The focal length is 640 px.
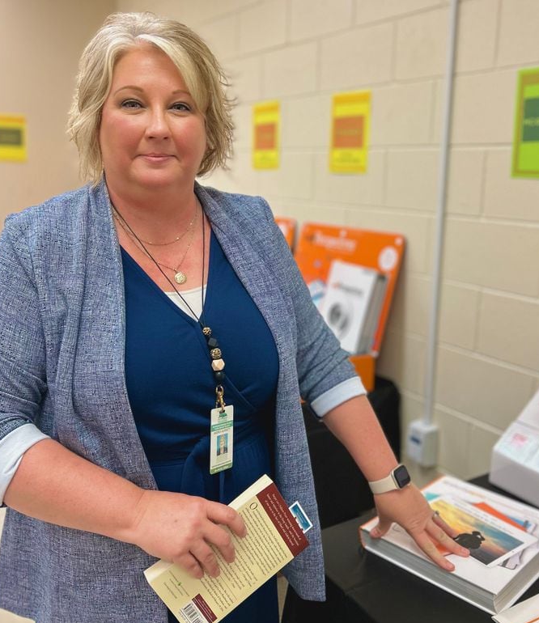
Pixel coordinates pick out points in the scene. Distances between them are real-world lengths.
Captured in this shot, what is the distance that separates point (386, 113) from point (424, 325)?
72 cm

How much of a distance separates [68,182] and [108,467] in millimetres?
3556

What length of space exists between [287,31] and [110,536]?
2.26 metres

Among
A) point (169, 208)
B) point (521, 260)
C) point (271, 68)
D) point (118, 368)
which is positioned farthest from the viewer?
point (271, 68)

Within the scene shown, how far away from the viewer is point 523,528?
1.17 metres

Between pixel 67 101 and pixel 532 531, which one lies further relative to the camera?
pixel 67 101

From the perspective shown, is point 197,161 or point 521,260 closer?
point 197,161

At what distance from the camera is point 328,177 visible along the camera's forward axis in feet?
8.17

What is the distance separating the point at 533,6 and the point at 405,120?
20.2 inches

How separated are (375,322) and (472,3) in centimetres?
101

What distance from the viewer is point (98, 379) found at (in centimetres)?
86

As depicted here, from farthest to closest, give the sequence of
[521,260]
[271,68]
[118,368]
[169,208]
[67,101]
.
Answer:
[67,101], [271,68], [521,260], [169,208], [118,368]

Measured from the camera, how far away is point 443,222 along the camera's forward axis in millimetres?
2009

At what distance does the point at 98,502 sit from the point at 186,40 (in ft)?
2.21

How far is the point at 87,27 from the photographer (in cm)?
404

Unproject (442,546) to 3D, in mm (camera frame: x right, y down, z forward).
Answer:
(301, 410, 1109)

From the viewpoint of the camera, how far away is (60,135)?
4.06 meters

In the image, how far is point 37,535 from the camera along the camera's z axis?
0.98 meters

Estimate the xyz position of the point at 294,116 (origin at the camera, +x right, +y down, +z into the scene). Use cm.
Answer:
(10, -79, 262)

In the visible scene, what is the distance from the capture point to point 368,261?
2.30 meters

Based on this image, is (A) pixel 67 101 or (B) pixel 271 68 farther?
(A) pixel 67 101

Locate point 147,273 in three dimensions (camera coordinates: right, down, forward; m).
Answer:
(-0.19, -0.06, 0.98)

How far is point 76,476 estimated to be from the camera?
0.82 metres
